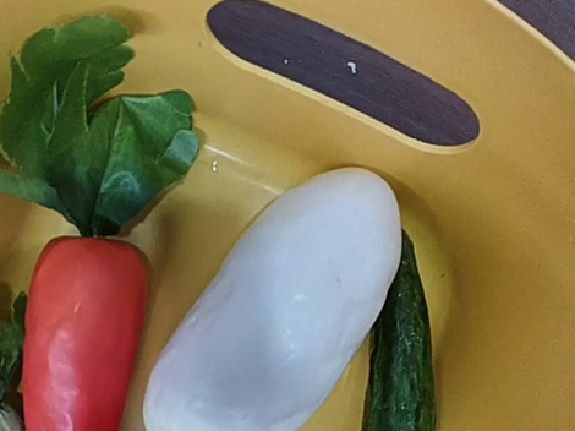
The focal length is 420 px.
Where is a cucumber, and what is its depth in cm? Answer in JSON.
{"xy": [399, 418], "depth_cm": 13.6}
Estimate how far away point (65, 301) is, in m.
0.129
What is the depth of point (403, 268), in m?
0.158
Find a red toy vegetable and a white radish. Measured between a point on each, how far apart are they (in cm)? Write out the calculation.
Red toy vegetable: pixel (92, 164), depth: about 14.0 cm
White radish: pixel (263, 348), depth: about 12.1 cm
Gap across the image: about 8.5 cm
Depth gap = 14.0 - 12.1 = 1.9 cm
Straight-line distance = sqrt(gap across the image^2 + depth gap^2) = sqrt(8.5^2 + 1.9^2) = 8.7 cm
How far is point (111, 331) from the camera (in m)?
0.136
